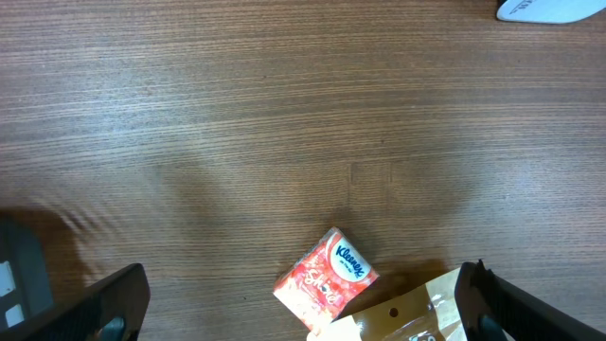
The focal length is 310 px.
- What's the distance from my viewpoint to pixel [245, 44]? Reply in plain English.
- The camera sees pixel [245, 44] at a depth of 0.259m.
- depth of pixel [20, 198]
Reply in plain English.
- The z-distance from the camera to pixel [20, 198] is 0.251m.
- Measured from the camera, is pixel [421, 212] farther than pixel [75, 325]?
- yes
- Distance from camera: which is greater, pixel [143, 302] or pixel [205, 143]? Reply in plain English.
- Seen from the camera, of pixel [143, 302] and pixel [205, 143] the further one is pixel [205, 143].
